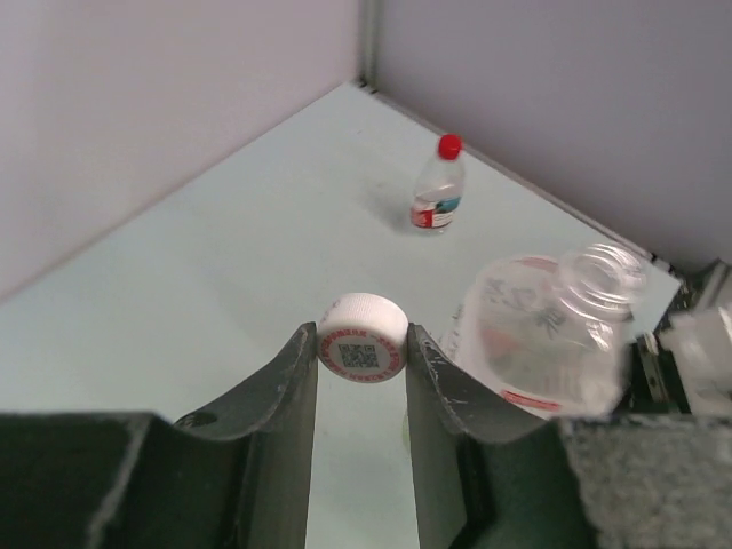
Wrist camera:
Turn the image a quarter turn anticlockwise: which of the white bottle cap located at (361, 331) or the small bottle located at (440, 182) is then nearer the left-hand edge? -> the small bottle
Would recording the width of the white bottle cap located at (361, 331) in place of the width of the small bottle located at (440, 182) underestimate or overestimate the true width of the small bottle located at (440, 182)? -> underestimate
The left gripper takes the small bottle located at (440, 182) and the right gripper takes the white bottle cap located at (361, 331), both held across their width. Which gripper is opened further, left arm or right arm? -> left arm
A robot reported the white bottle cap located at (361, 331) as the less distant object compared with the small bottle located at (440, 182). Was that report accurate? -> yes
